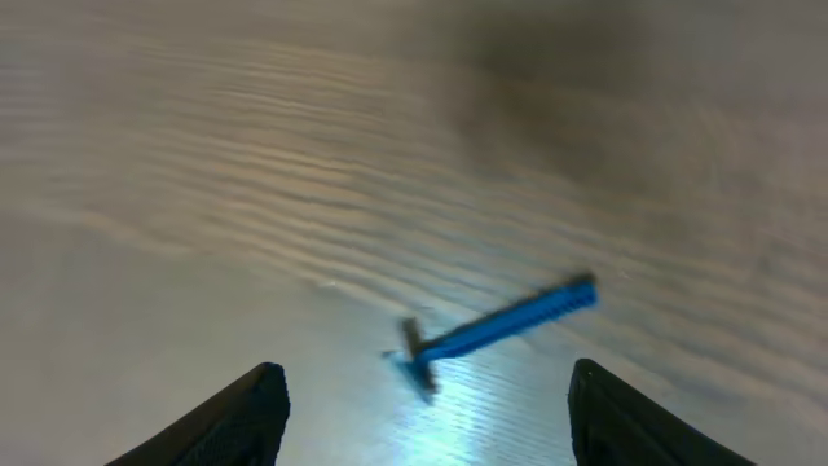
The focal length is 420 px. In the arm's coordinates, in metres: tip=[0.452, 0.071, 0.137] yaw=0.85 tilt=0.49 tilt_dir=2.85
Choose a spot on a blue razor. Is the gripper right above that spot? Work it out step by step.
Blue razor: pixel (498, 329)
Where the gripper would land: (470, 290)
Gap right in the image ≈ 0.016 m
Gap up in the image ≈ -0.021 m
Image right, in the arm's axes = (cos(yaw), sin(yaw)) = (cos(0.85), sin(0.85)) = (0.660, 0.751)
Image up, in the arm's axes = (-sin(yaw), cos(yaw)) = (-0.751, 0.660)
Move = gap right × image right + gap up × image up = 0.016 × (0.660, 0.751) + (-0.021) × (-0.751, 0.660) = (0.026, -0.002) m
New position = tip + move = (0.452, 0.071) + (0.026, -0.002) = (0.478, 0.069) m
Length of the move = √(0.026² + (-0.002)²) = 0.026 m
Lined up (within 0.02 m)? 0.026 ≥ 0.02, so no
